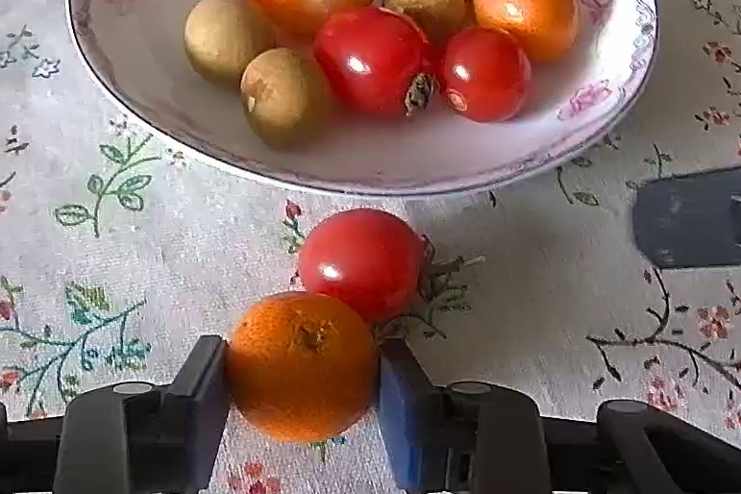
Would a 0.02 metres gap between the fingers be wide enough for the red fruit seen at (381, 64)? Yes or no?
No
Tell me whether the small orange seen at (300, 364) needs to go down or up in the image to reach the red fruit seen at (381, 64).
Up
